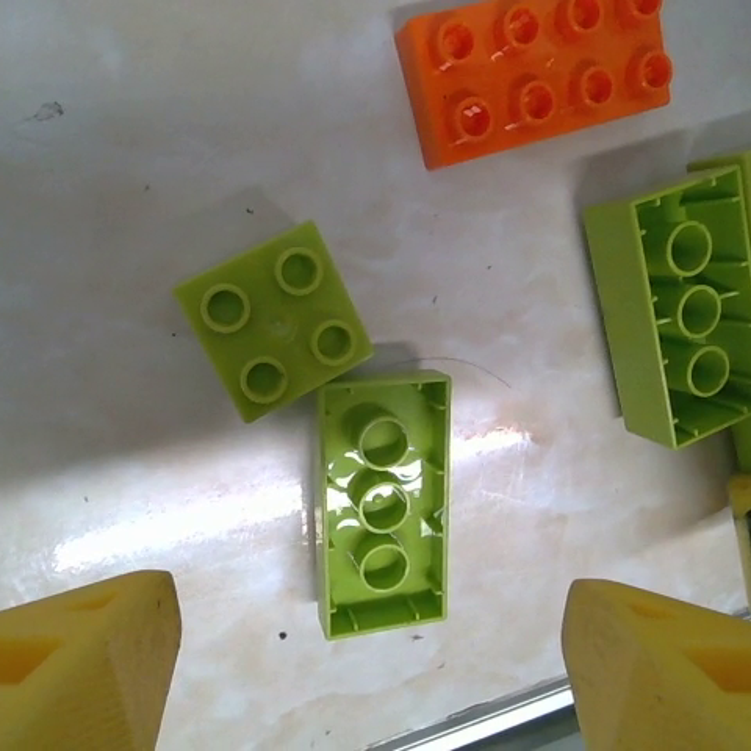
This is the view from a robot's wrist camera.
**Which way, rightward or leftward in the camera's view, must the orange lego at (501, 77) be slid to knock into the green square lego at (273, 313)? Return JSON.**
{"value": "leftward"}

**Suppose the green brick at (384, 426) slid a tiny bit left within the picture. Would its on-screen distance from the orange lego at (501, 77) grow? Return JSON.**
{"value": "yes"}

**In standard image coordinates, where y grows downward, which of the green brick at (384, 426) or the orange lego at (501, 77) has the larger y value? Return JSON.**
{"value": "the green brick"}

